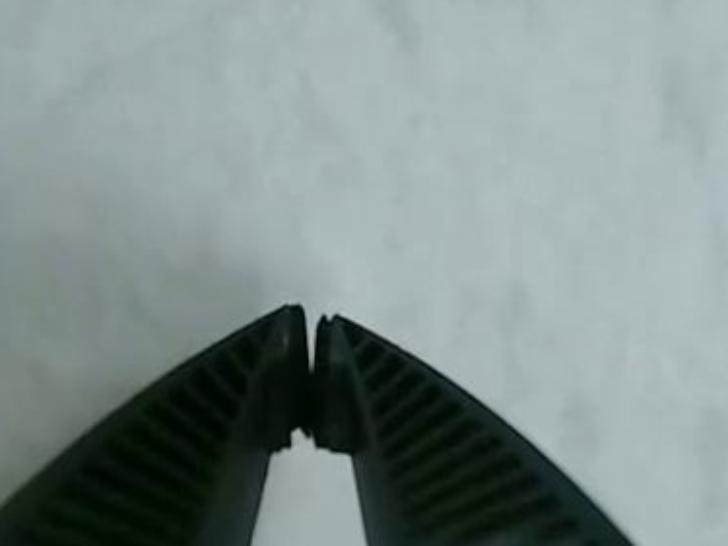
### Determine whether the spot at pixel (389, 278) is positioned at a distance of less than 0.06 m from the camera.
no

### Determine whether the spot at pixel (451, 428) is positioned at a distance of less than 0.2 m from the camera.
yes

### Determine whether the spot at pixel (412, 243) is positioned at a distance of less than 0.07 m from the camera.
no

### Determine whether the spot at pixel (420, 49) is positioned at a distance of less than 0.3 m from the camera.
yes

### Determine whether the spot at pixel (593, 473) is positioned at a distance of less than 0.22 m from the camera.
yes

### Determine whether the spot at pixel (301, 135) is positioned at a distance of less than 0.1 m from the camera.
no

